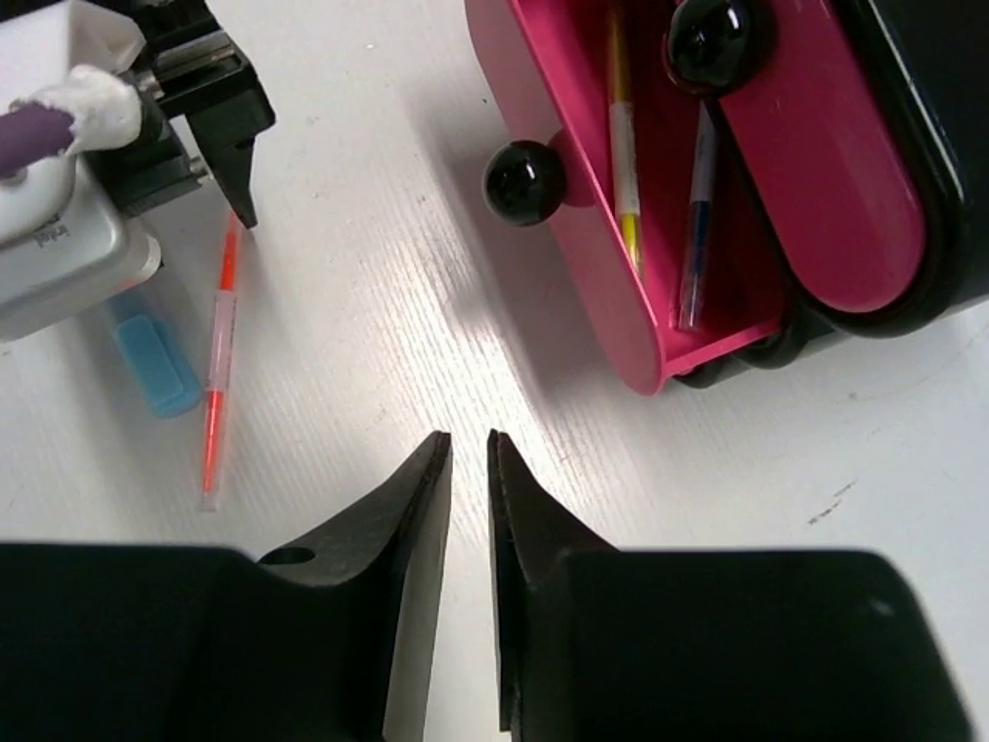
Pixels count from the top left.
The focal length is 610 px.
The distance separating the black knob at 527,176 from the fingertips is 11.1 centimetres.
